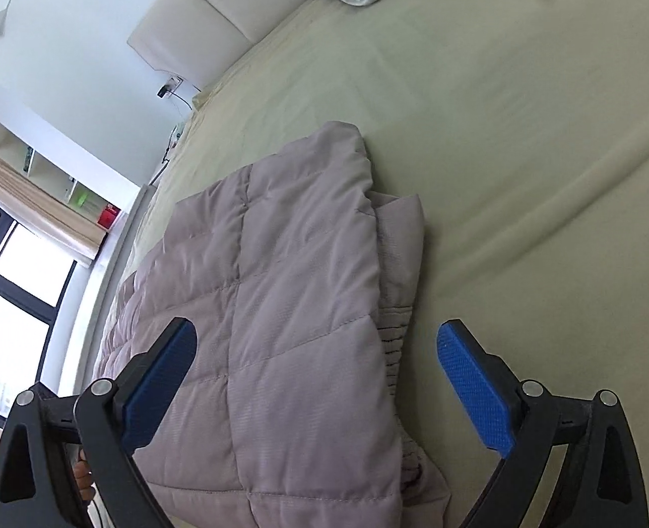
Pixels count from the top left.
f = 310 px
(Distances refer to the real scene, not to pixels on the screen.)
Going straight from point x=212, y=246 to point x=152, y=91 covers 182.5 centimeters.
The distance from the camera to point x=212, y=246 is 27.9 centimeters.
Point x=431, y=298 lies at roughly 17.7 centimeters from the camera.
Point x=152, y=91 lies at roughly 146.5 centimeters from the camera.
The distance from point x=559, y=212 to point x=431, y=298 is 9.3 centimeters.
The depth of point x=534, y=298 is 13.3 centimeters.
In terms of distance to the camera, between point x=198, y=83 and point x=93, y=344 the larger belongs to point x=198, y=83.
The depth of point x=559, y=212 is 13.7 centimeters.
